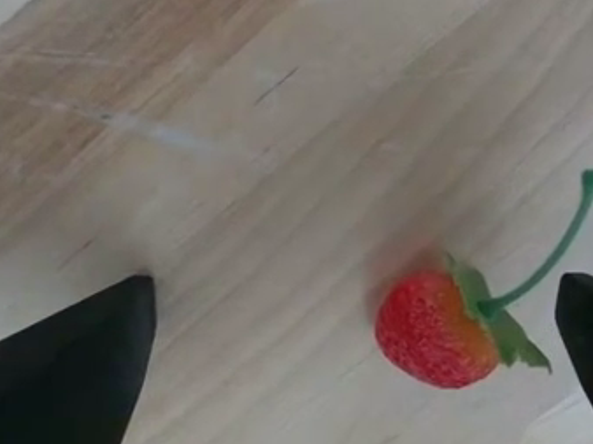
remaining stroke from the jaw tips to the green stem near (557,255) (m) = 0.013
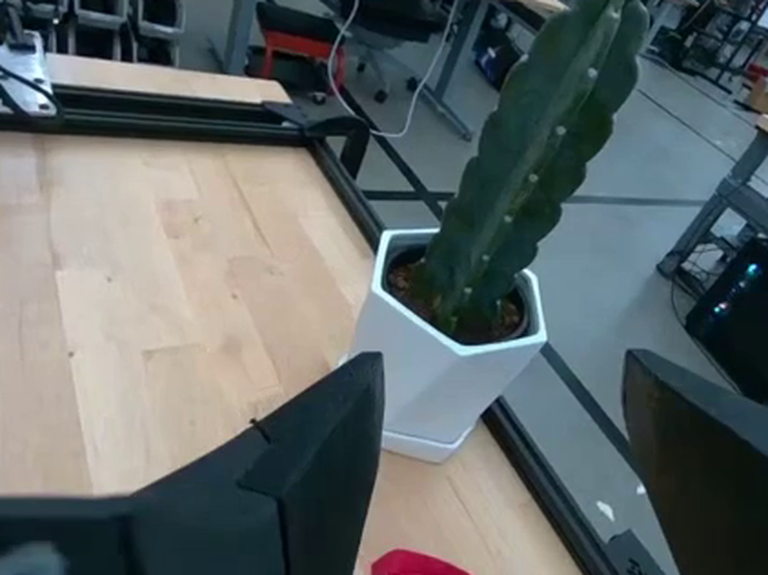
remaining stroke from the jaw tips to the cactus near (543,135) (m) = 0.249
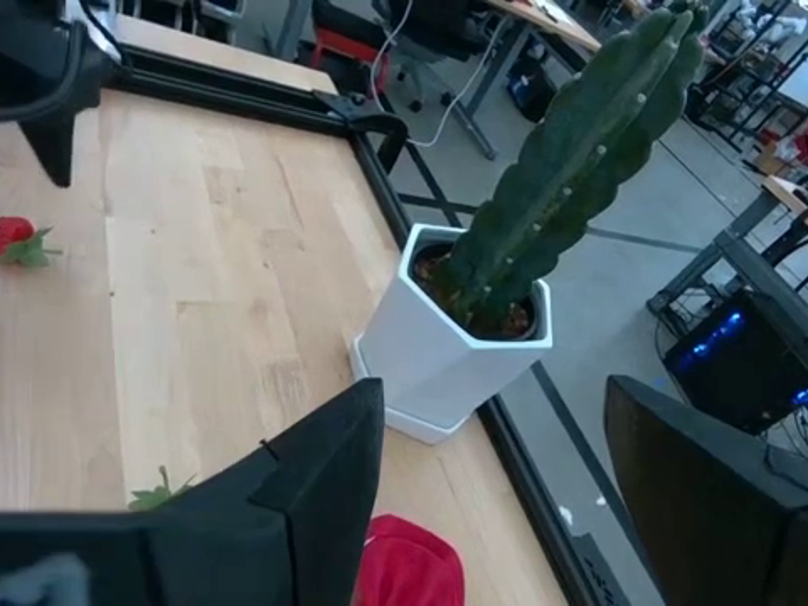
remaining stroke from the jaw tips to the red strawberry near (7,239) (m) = 0.281
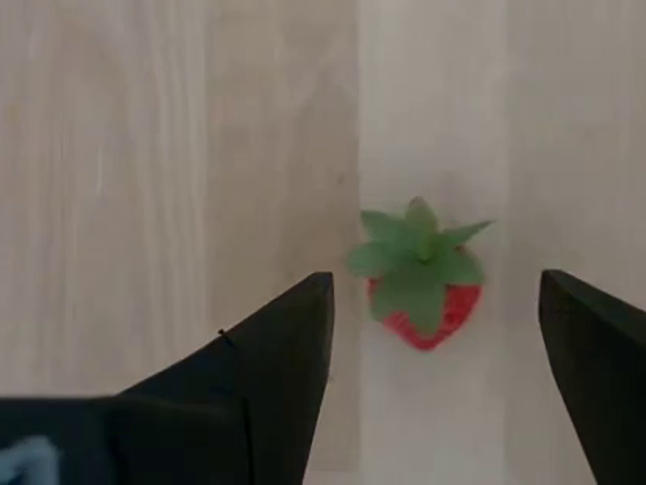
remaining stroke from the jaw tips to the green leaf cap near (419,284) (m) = 0.028
